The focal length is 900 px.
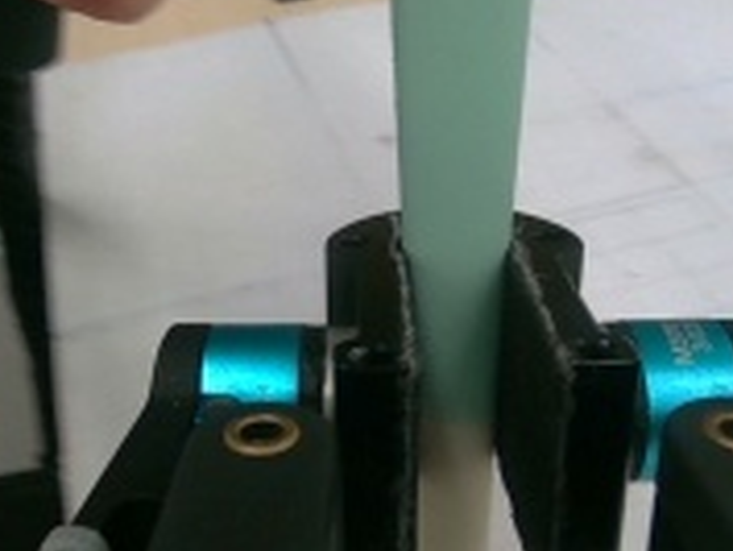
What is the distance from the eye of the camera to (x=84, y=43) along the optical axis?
1.543 feet

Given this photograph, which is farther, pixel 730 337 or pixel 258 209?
pixel 258 209

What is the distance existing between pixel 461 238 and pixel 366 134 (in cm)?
30.8

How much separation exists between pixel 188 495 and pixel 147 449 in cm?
1.6

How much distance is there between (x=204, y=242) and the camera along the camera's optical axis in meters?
0.343

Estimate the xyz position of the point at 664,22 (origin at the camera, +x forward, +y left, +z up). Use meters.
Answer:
(0.467, -0.155, 0.132)

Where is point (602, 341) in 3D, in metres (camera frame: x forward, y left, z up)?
(0.078, -0.020, -0.006)

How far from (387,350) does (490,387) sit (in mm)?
26

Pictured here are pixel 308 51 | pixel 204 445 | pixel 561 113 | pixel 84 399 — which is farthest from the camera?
pixel 308 51

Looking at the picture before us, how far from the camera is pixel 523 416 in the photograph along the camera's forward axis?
88 mm

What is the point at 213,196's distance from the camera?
364 millimetres

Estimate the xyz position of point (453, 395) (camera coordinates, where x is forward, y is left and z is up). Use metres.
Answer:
(0.102, -0.010, -0.013)

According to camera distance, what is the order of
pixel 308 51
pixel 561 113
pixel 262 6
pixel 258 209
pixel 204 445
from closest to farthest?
pixel 204 445, pixel 258 209, pixel 561 113, pixel 308 51, pixel 262 6

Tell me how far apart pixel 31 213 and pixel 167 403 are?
0.319 metres

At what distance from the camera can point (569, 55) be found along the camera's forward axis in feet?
1.458

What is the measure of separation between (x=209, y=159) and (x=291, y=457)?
1.085 ft

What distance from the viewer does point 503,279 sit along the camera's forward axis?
0.096 meters

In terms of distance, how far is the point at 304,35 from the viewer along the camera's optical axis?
467 mm

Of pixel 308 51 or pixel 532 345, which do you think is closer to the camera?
pixel 532 345

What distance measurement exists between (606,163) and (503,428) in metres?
0.298

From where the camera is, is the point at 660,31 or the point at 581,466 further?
the point at 660,31

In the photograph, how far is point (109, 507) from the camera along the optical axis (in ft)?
0.229

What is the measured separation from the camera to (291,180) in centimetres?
37.1
